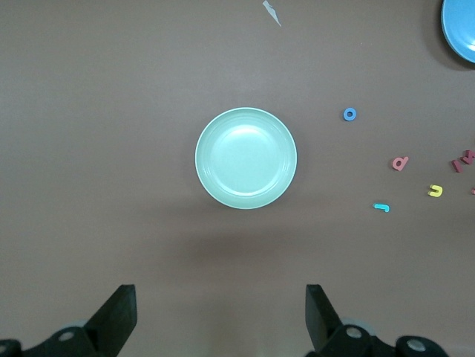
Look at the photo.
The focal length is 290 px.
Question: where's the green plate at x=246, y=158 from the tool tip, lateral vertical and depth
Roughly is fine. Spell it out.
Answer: twenty-four millimetres to the right, seventy-three millimetres up and four hundred twenty-four millimetres forward

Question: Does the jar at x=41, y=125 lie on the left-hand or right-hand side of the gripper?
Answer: no jar visible

